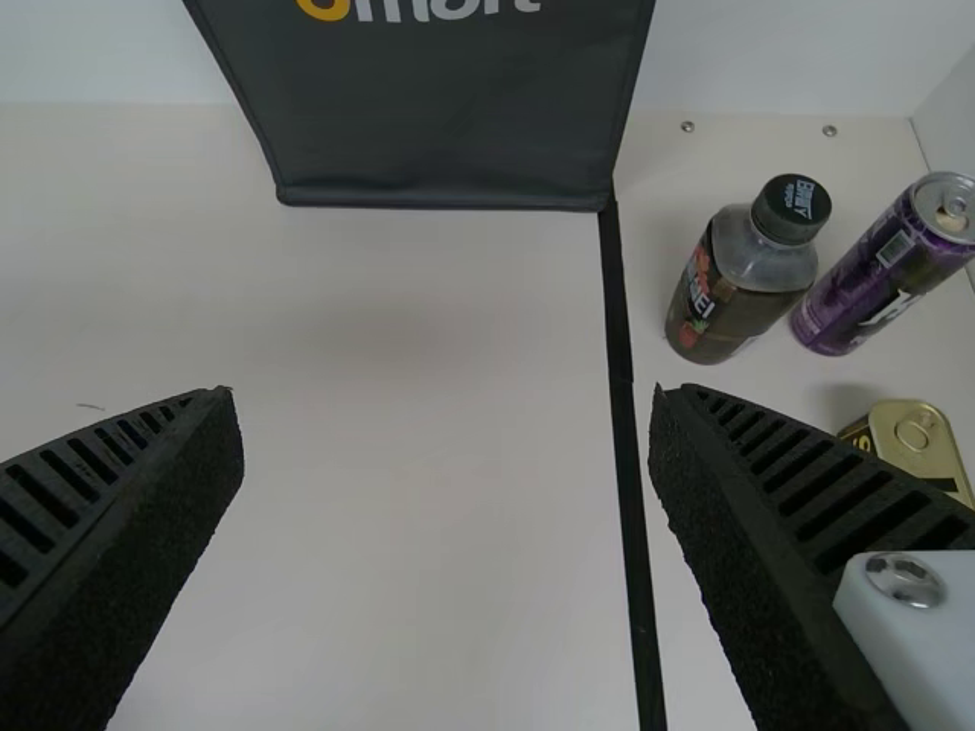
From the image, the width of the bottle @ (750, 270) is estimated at 7.6cm.
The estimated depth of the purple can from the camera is 36.1cm.
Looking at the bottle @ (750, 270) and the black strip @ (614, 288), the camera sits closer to the bottle.
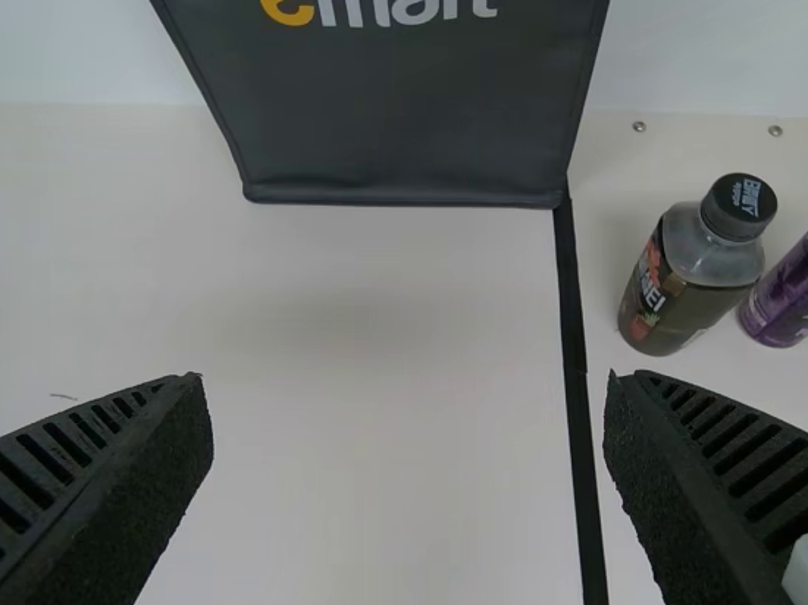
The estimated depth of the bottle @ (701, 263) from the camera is 37.1cm.
